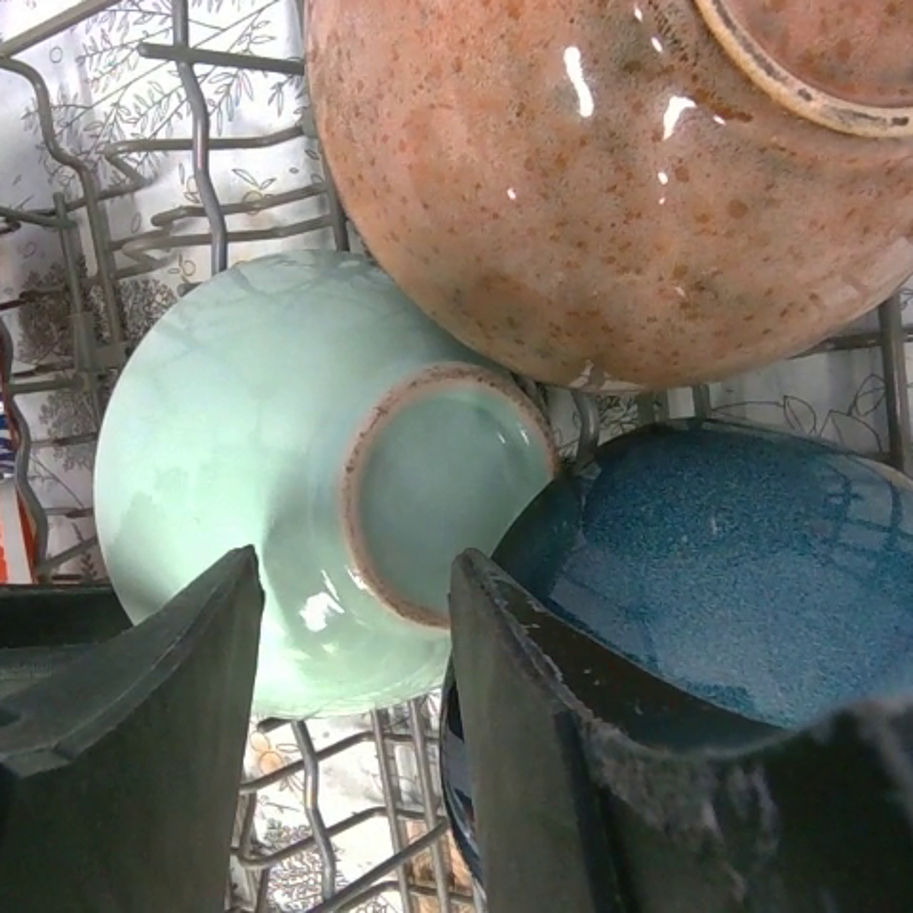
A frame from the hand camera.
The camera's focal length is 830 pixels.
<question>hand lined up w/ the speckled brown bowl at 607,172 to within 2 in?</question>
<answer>No.</answer>
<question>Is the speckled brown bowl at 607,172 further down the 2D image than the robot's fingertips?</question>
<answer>No.</answer>
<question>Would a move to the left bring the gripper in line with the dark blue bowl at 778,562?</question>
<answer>No.</answer>
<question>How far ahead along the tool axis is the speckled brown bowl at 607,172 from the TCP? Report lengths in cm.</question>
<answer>About 2.3 cm.</answer>
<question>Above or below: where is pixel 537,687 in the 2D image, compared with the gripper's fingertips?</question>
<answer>Below.</answer>
